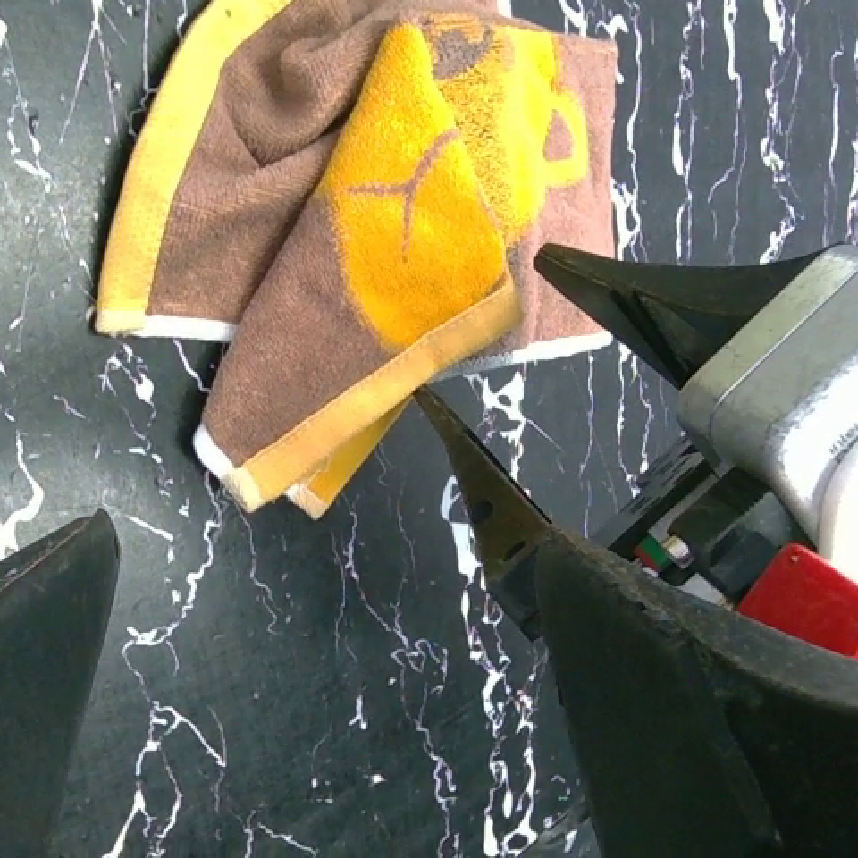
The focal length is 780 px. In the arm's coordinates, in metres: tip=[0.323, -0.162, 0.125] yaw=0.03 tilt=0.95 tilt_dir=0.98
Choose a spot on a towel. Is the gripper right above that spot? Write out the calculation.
Towel: at (369, 159)
Spot straight below the gripper: (98, 457)
Offset right in the image ≈ 0.072 m
Offset up in the image ≈ 0.089 m
Image right, in the arm's axes = (cos(yaw), sin(yaw)) = (cos(0.03), sin(0.03)) = (1.000, 0.030)
Image up, in the arm's axes = (-sin(yaw), cos(yaw)) = (-0.030, 1.000)
Move = offset right · image right + offset up · image up = 0.072 · (1.000, 0.030) + 0.089 · (-0.030, 1.000) = (0.069, 0.091) m
New position = tip + move = (0.323, -0.162) + (0.069, 0.091) = (0.392, -0.071) m
Length of the move = √(0.069² + 0.091²) = 0.114 m
Lined up (within 0.02 m)? 0.114 ≥ 0.02, so no
